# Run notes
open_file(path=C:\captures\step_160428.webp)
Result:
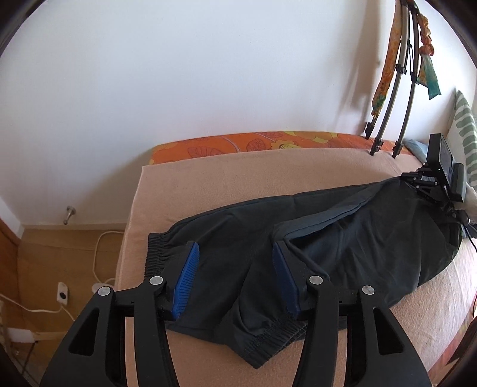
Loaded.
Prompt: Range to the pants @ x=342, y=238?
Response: Roughly 0.192 meters from the viewpoint.

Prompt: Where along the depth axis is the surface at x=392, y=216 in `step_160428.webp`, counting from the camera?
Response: Approximately 0.207 meters.

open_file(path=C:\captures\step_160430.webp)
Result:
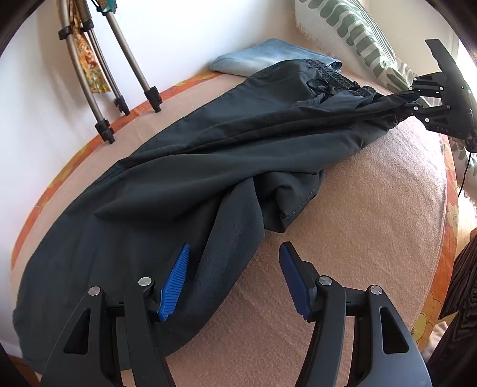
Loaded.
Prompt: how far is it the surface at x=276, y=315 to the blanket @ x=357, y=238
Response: Roughly 0.152 meters in a straight line.

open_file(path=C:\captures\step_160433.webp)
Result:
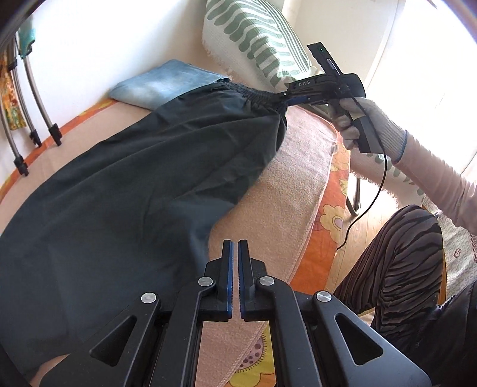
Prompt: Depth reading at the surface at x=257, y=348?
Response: About 0.117 meters.

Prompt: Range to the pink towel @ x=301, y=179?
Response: Roughly 0.244 meters from the viewpoint.

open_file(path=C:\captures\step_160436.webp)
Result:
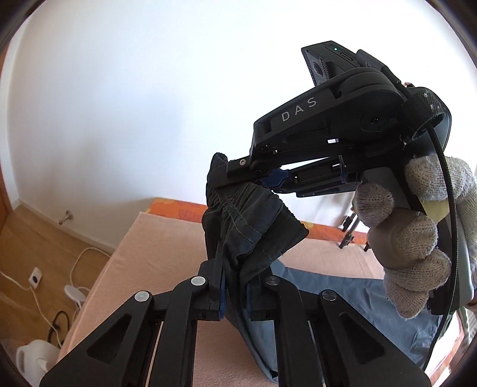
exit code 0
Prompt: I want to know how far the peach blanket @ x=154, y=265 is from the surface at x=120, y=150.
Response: Just about 0.308 meters.

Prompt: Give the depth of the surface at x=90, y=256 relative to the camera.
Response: Depth: 0.545 meters.

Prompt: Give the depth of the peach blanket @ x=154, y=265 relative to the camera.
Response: About 0.277 meters from the camera.

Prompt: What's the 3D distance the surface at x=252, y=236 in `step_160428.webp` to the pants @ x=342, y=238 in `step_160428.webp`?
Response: 0.112 meters

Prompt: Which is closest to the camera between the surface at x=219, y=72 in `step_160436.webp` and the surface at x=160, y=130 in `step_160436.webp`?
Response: The nearer one is the surface at x=219, y=72 in `step_160436.webp`.

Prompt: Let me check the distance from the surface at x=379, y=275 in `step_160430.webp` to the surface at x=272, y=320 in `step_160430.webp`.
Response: It's about 0.161 meters.

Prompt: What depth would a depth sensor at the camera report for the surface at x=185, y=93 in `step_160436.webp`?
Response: The depth is 0.330 meters.

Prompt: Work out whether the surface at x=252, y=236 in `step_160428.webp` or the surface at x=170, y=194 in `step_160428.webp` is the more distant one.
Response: The surface at x=170, y=194 in `step_160428.webp` is the more distant one.

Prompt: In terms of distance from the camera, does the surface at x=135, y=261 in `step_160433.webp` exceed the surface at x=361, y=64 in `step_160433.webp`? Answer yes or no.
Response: no

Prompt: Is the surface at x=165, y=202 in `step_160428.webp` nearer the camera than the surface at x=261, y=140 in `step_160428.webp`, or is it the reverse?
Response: The surface at x=165, y=202 in `step_160428.webp`.

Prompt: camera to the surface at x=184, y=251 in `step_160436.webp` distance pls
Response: I'd estimate 0.321 meters.

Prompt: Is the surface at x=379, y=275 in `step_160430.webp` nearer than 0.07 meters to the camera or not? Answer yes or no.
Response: no

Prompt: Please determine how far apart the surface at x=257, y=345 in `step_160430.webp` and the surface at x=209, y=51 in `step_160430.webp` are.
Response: ~0.630 meters

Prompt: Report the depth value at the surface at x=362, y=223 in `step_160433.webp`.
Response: The depth is 0.680 meters.

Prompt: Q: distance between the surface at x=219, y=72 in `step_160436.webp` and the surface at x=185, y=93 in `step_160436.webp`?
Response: That's roughly 0.085 meters.

